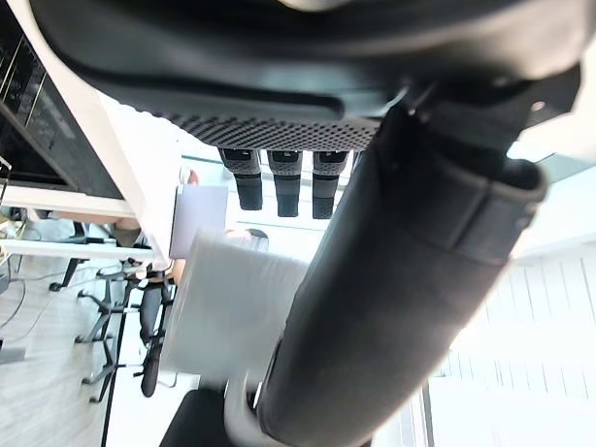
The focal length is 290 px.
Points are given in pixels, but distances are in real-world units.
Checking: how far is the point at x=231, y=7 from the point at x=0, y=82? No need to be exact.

498 mm or so.

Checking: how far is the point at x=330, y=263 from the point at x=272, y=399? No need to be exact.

54 mm or so.

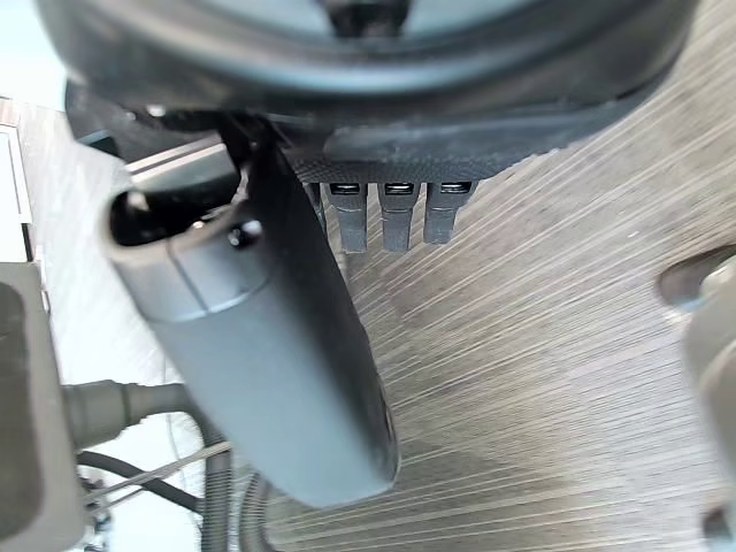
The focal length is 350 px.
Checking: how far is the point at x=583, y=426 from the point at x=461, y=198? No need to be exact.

602 mm or so.

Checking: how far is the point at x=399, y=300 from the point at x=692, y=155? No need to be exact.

525 mm or so.

